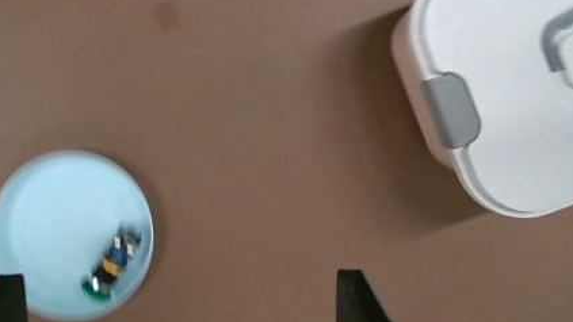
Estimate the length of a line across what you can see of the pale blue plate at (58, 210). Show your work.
Actual span ~ 18.8 cm
Edges: (18, 171), (128, 298)
Span in the image = sqrt((128 - 18)**2 + (298 - 171)**2) = 168 px
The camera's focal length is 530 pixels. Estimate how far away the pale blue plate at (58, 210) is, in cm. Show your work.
Distance = focal length * actual span / span in the image = 530 * 18.8 / 168 = 59.3 cm
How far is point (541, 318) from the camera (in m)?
0.61
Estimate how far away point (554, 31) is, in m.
0.46
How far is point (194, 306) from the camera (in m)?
0.60
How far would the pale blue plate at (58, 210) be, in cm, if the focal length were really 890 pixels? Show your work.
Distance = focal length * actual span / span in the image = 890 * 18.8 / 168 = 99.6 cm
